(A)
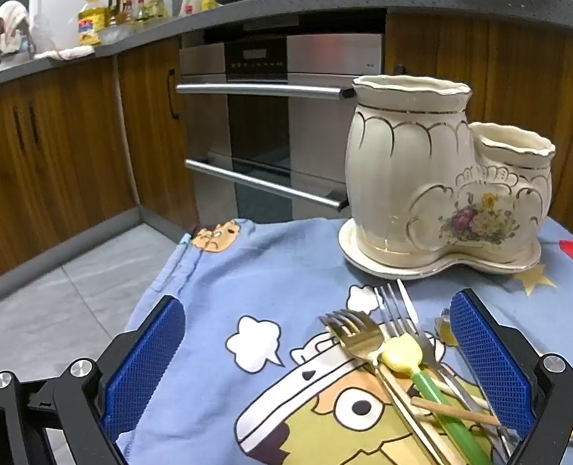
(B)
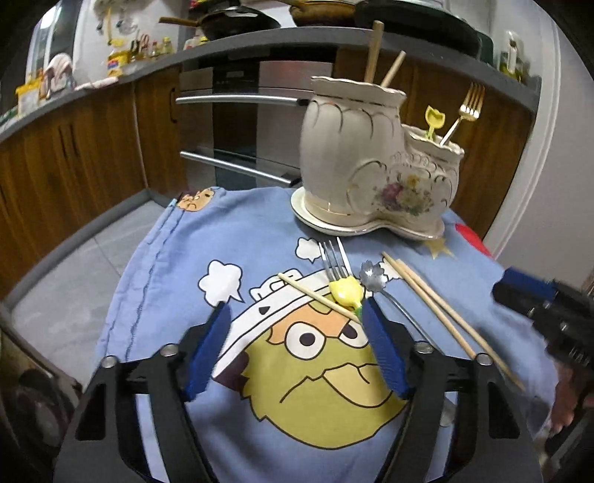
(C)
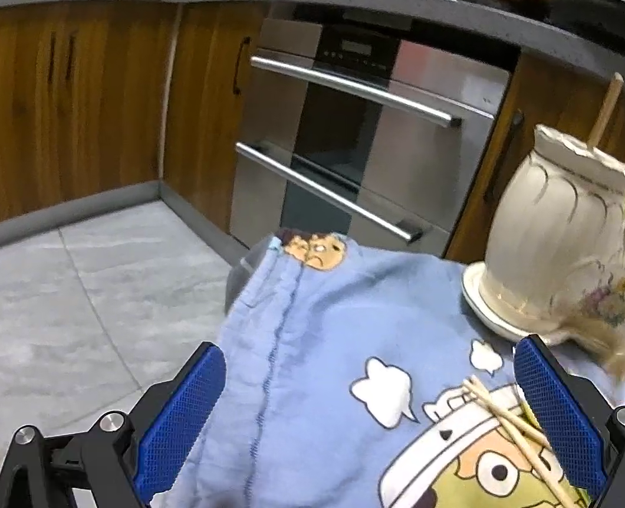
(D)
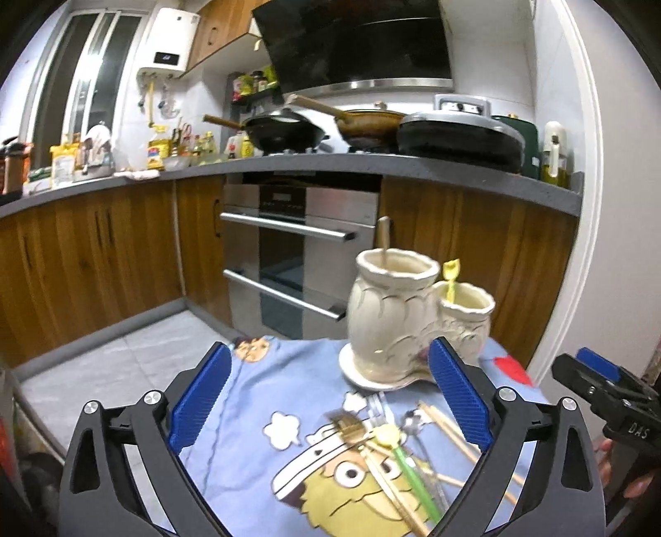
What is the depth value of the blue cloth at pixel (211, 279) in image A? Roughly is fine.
Looks like 10 inches.
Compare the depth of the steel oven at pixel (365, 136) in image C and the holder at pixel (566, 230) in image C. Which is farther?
The steel oven is more distant.
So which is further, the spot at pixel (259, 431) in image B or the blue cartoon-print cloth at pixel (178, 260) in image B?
The blue cartoon-print cloth at pixel (178, 260) in image B is the farther one.
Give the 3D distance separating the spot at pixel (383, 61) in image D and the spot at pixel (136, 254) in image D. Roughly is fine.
approx 56 inches
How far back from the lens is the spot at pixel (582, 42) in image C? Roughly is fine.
About 13 inches.
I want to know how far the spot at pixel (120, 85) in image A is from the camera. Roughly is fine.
Depth: 42 inches.
